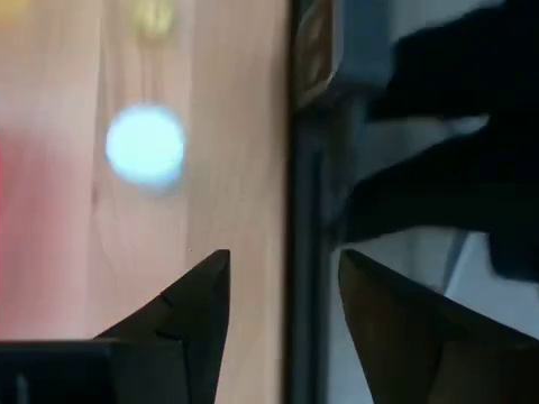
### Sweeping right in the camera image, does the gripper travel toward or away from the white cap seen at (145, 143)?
Away from

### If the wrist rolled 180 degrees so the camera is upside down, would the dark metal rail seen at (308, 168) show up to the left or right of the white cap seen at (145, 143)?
Left

